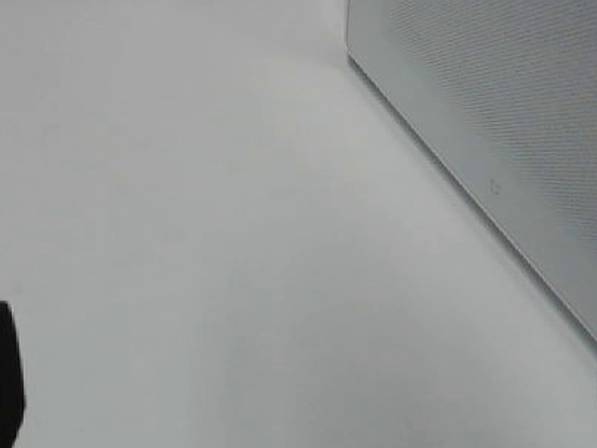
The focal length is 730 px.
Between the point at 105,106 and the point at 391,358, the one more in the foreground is the point at 391,358.
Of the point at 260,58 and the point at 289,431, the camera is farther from the point at 260,58.
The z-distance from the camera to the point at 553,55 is 13.0 inches.
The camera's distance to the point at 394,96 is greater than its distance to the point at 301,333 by 3.4 inches.
